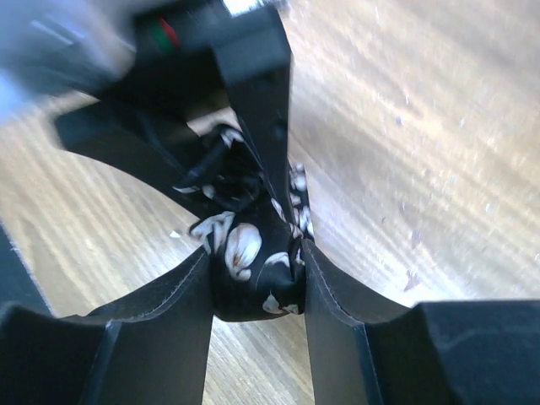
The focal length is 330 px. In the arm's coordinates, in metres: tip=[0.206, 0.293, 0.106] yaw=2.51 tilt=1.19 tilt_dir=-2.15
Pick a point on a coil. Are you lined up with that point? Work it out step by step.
Coil: at (250, 249)
Where the gripper would land, going straight down: (258, 248)
Gap right in the picture ≈ 0.000 m
Gap up in the picture ≈ -0.004 m
Picture right, in the arm's axes = (cos(yaw), sin(yaw)) = (cos(2.51), sin(2.51)) = (-0.807, 0.590)
Picture up, in the arm's axes = (-sin(yaw), cos(yaw)) = (-0.590, -0.807)
Move = gap right · picture right + gap up · picture up = 0.000 · (-0.807, 0.590) + (-0.004) · (-0.590, -0.807) = (0.002, 0.003) m
New position = tip + move = (0.206, 0.293) + (0.002, 0.003) = (0.208, 0.296) m
Distance to move = √(0.002² + 0.003²) = 0.004 m
Lined up (within 0.02 m)? 0.004 < 0.02, so yes
